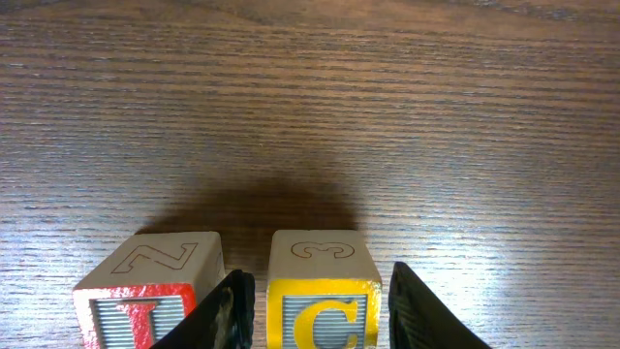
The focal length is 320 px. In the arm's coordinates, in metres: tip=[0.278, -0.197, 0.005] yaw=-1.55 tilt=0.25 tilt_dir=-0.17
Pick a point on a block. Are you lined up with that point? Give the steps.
Block: at (324, 282)
Spot straight below the gripper: (307, 286)
Gap right in the picture ≈ 0.003 m
Gap up in the picture ≈ 0.010 m
Picture right, in the arm's axes = (cos(yaw), sin(yaw)) = (cos(-1.55), sin(-1.55)) = (0.021, -1.000)
Picture up, in the arm's axes = (-sin(yaw), cos(yaw)) = (1.000, 0.021)
Move = gap right · picture right + gap up · picture up = 0.003 · (0.021, -1.000) + 0.010 · (1.000, 0.021) = (0.010, -0.003) m
Goal = tip + move = (0.278, -0.197) + (0.010, -0.003) = (0.288, -0.200) m
Length of the move = √(0.010² + (-0.003)²) = 0.010 m
Lined up (within 0.02 m)? 0.010 < 0.02, so yes
